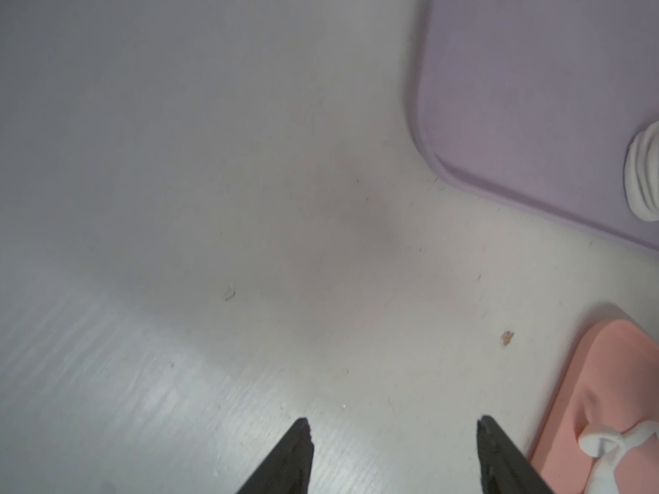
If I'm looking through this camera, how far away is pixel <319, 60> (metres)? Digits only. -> 0.150
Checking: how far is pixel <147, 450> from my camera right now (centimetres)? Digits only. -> 14.1
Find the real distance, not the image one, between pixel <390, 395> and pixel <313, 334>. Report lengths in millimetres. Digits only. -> 59
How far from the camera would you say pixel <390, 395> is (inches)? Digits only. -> 6.4
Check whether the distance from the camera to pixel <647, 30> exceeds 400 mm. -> no
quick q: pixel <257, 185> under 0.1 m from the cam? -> no
